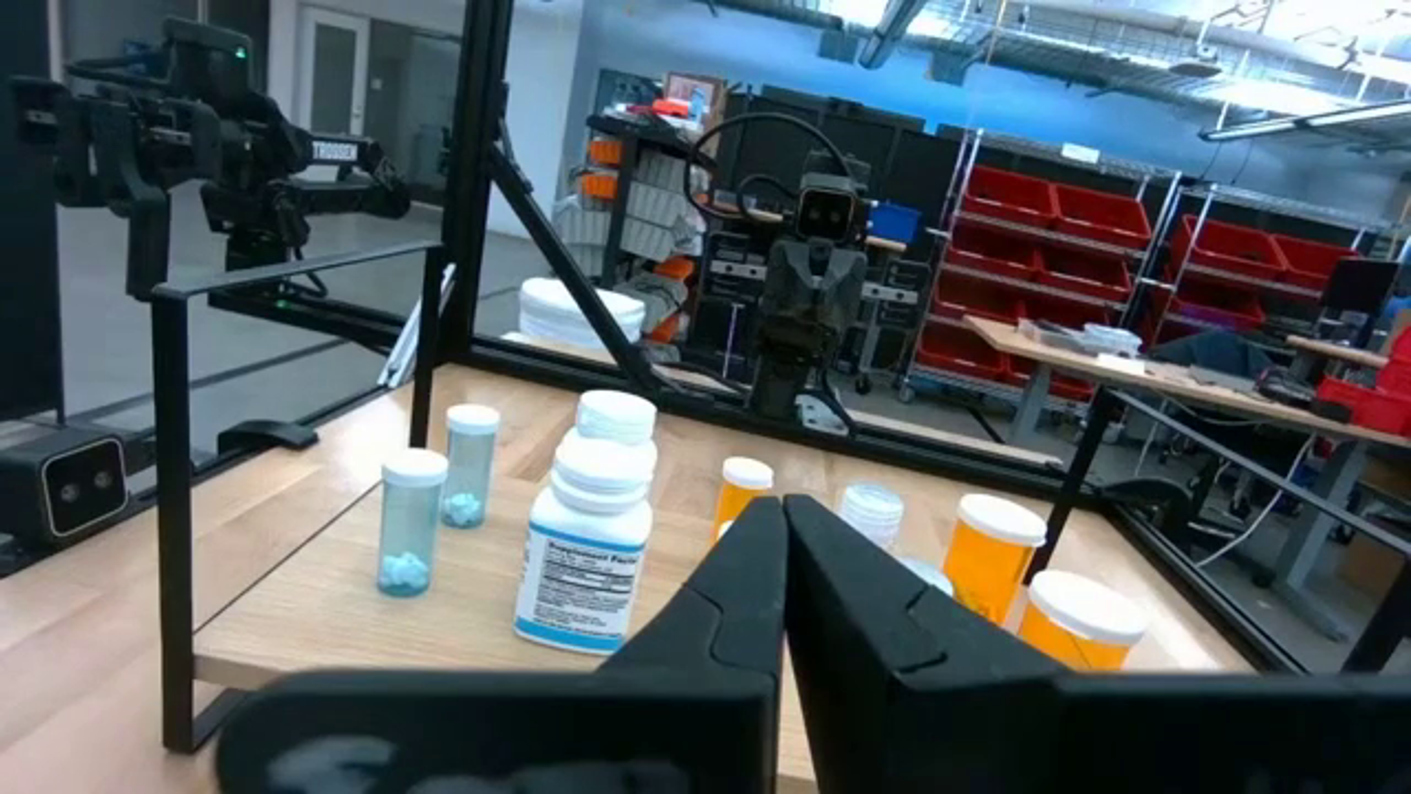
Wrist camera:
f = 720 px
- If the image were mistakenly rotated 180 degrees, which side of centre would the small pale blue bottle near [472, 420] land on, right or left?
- Right.
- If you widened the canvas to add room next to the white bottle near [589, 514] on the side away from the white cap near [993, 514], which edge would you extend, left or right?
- Left.
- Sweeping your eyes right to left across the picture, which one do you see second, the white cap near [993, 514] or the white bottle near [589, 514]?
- The white bottle.
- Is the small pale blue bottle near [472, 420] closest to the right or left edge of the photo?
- Left.
